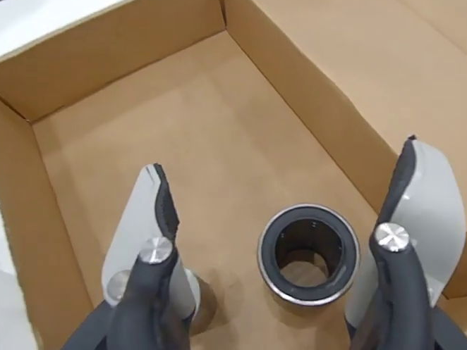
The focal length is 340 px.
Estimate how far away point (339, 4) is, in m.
0.316
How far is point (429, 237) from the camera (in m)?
0.091
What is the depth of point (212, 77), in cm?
31.5
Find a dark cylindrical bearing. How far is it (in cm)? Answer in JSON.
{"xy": [305, 230], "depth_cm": 19.0}
